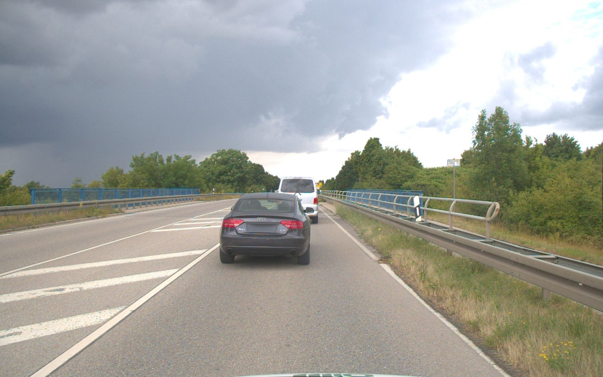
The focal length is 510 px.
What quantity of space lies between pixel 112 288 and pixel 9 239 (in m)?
8.41

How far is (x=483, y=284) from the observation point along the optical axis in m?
6.90

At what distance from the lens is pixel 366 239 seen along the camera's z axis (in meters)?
15.1

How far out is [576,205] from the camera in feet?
47.9

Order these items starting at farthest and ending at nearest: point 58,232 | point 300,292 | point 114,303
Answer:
1. point 58,232
2. point 300,292
3. point 114,303

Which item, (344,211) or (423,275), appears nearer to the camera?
(423,275)

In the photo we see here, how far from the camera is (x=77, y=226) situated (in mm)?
19269

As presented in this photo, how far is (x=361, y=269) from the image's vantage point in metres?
9.73

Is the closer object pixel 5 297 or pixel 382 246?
pixel 5 297

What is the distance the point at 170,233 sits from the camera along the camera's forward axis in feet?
54.7

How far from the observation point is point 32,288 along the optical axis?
7575 mm

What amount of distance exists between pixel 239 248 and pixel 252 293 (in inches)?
78.1

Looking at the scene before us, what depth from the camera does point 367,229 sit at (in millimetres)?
16368

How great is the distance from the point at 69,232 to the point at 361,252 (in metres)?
9.88

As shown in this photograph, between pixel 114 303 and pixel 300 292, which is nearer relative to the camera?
pixel 114 303

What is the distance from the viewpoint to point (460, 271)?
309 inches

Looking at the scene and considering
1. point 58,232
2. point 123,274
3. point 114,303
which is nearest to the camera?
point 114,303

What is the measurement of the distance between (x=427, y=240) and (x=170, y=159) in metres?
47.9

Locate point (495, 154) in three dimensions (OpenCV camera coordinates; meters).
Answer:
(7.98, -1.25, 21.37)

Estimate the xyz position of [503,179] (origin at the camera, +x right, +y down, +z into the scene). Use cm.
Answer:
(815, -24, 2092)

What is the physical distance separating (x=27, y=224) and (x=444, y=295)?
51.0 ft

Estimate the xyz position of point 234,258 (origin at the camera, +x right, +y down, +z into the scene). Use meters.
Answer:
(-1.47, 1.42, 10.32)

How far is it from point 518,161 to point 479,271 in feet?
47.3
